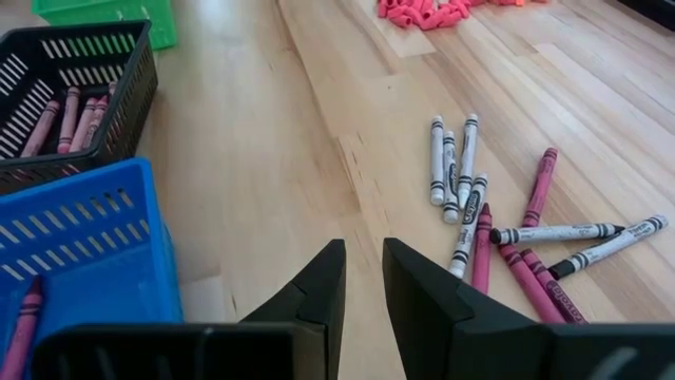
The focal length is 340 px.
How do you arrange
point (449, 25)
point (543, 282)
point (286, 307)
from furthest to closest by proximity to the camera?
1. point (449, 25)
2. point (543, 282)
3. point (286, 307)

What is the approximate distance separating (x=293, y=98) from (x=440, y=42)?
0.17 metres

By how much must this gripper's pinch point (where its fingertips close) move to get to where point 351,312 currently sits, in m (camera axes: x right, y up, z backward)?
(-0.002, -0.046, -0.074)

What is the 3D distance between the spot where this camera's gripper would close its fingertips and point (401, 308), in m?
0.03

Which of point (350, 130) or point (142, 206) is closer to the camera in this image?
point (142, 206)

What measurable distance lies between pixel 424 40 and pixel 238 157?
0.23m

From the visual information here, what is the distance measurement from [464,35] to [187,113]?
0.29 m

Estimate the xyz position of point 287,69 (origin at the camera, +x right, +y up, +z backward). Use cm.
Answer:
(-4.5, 11.7, -32.5)

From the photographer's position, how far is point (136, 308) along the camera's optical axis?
18.5 cm

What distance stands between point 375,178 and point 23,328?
21.3 cm

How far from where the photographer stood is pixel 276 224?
219 mm

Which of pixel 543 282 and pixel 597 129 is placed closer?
pixel 543 282

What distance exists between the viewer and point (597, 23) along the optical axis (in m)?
0.37

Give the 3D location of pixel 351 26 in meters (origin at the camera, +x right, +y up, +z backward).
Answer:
(0.018, 0.180, -0.373)

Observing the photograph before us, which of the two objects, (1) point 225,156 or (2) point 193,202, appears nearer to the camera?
(2) point 193,202

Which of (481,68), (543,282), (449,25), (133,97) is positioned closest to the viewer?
(543,282)

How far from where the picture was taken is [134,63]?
0.24 meters

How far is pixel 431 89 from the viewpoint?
11.96 inches

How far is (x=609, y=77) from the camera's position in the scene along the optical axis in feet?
1.02

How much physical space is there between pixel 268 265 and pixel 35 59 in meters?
0.27

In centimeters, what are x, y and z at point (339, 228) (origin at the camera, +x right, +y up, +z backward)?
(0.2, -2.3, -21.6)

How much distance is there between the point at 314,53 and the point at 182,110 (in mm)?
139

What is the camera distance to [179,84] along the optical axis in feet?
1.03

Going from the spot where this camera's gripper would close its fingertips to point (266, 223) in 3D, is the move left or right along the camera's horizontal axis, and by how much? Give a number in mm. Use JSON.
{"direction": "left", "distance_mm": 55}

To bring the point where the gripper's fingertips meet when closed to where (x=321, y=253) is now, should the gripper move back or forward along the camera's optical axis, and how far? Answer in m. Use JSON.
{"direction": "back", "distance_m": 0.017}

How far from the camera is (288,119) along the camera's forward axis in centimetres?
28.1

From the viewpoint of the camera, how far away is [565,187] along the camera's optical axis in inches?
9.22
